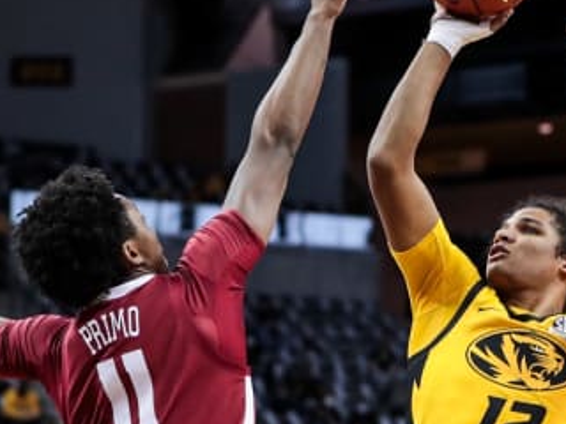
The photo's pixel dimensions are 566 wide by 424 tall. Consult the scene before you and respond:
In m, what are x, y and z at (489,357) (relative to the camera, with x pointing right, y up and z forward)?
(0.54, -0.38, 5.11)

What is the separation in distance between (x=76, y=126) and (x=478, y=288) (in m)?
22.1

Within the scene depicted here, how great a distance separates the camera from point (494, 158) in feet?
98.9

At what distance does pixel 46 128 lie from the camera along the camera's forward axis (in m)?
27.1

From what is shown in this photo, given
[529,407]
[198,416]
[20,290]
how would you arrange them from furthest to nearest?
[20,290], [529,407], [198,416]

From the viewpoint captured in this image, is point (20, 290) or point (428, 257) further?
point (20, 290)

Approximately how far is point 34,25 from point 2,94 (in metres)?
1.09

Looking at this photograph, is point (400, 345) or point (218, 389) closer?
point (218, 389)

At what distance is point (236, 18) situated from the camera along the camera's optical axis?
89.8 ft

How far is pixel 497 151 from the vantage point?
29.9 m

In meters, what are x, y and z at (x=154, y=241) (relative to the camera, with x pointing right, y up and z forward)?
(-0.29, -0.07, 4.41)

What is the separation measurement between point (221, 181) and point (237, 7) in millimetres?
3081

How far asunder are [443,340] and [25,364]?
4.01ft

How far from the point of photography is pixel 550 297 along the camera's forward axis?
5333mm

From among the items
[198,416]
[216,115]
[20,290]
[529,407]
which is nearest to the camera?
[198,416]

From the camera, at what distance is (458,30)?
531cm

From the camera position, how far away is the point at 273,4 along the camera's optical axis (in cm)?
2700

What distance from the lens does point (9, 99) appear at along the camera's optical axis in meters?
27.0

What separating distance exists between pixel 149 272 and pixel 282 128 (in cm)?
44

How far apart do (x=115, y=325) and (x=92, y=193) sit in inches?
11.5

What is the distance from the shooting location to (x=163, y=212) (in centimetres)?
2339

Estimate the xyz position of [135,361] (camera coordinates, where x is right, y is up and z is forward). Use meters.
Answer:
(-0.32, -0.32, 4.26)

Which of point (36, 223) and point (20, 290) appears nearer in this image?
point (36, 223)
